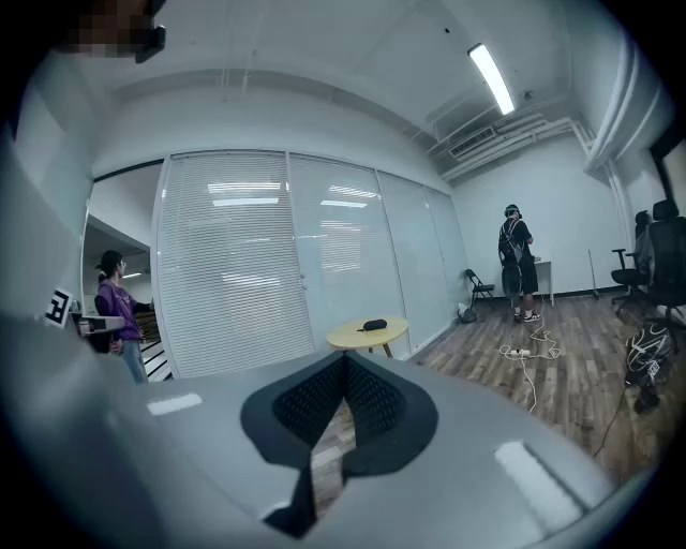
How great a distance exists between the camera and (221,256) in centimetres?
103.4

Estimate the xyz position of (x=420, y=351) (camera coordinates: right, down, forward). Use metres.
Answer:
(1.062, 1.087, 2.019)

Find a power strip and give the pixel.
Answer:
(522, 352)

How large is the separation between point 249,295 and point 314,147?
1.696 m

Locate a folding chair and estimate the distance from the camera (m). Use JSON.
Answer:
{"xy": [478, 286], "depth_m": 2.798}

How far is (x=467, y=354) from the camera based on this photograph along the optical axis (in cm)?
159.0

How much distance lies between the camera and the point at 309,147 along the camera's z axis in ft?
4.967

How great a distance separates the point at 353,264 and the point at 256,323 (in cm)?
101.4

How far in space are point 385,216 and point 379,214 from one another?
9.0cm

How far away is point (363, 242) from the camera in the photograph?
170.4 centimetres

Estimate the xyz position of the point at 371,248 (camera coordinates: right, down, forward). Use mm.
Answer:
(293, -277, 1747)

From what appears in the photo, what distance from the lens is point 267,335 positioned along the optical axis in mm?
1138

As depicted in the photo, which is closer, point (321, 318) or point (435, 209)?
point (321, 318)

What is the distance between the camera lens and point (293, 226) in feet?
4.400

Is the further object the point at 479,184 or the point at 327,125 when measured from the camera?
the point at 479,184

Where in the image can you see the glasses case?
(373, 323)

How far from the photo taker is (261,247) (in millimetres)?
1191

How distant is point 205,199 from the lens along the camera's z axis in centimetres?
98.7

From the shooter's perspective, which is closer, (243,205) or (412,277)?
(243,205)

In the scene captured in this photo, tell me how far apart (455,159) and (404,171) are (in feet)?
5.463
